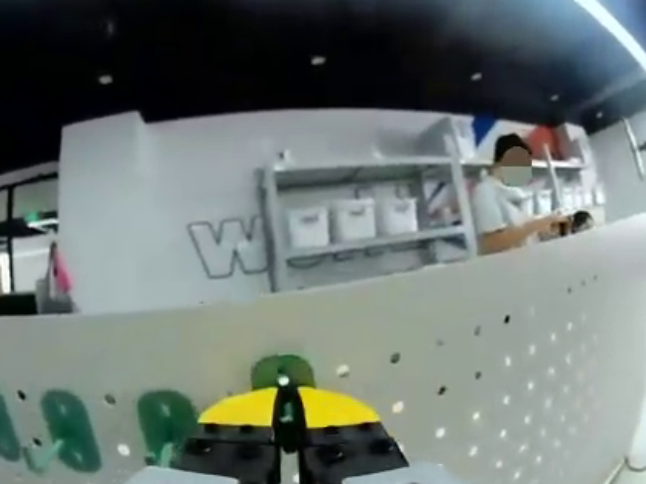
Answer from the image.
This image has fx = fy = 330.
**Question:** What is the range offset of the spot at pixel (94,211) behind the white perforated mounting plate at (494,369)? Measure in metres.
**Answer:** The distance from the camera to the spot at pixel (94,211) exceeds that to the white perforated mounting plate at (494,369) by 1.89 m.

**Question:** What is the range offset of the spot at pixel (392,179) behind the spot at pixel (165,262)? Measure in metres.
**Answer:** The distance from the camera to the spot at pixel (392,179) exceeds that to the spot at pixel (165,262) by 0.54 m.

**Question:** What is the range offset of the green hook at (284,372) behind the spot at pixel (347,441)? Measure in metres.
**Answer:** The distance from the camera to the green hook at (284,372) exceeds that to the spot at pixel (347,441) by 0.05 m.

